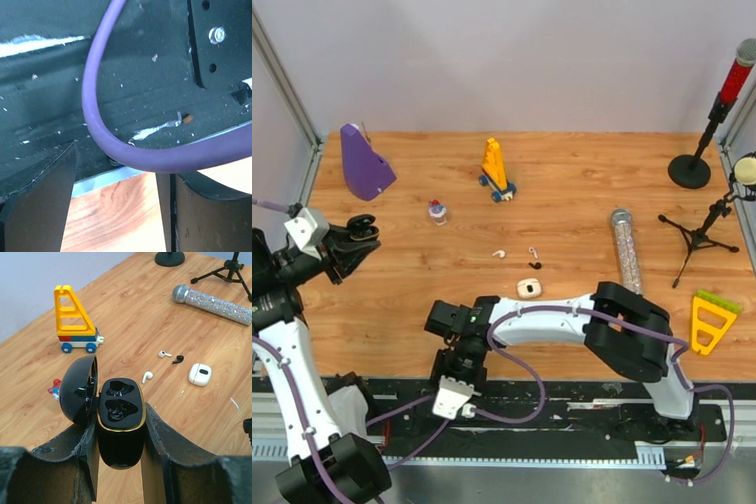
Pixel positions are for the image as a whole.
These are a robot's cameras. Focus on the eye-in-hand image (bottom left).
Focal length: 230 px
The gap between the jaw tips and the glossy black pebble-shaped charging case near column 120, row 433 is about 5.4 cm.
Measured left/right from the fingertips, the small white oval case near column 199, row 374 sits 16.3 cm to the right.
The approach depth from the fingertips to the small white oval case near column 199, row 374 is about 23.5 cm.
